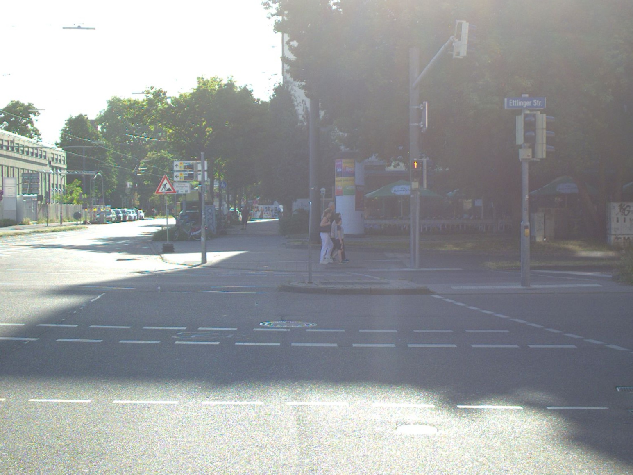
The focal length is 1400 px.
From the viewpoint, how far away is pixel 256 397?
11873mm

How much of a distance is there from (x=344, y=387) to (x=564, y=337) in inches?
229

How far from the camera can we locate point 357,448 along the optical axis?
372 inches

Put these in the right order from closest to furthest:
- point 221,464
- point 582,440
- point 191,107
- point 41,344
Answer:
point 221,464 → point 582,440 → point 41,344 → point 191,107

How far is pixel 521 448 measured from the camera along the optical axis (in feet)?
31.2

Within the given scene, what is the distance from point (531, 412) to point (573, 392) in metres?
1.43

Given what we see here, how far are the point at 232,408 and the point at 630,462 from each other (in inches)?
135

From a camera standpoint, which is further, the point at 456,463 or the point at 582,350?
the point at 582,350

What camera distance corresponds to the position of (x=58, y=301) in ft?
74.1

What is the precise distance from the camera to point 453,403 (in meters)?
11.8

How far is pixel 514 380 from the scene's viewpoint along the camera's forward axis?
44.1 feet

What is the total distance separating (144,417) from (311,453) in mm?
1936

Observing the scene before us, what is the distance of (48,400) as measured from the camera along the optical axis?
11.5 meters

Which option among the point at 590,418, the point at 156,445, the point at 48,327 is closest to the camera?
the point at 156,445

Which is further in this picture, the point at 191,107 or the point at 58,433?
the point at 191,107

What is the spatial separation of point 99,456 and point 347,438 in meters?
1.86

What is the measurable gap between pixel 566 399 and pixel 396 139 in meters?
34.7

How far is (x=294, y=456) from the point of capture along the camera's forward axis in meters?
9.19

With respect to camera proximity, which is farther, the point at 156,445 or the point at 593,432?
the point at 593,432

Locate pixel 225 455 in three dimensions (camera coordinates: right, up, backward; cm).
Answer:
(-58, -140, -904)

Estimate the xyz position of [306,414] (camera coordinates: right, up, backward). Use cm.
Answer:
(-8, -137, -1102)

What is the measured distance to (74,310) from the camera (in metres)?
20.9

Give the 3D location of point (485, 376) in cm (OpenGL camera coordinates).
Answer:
(166, -135, -1381)
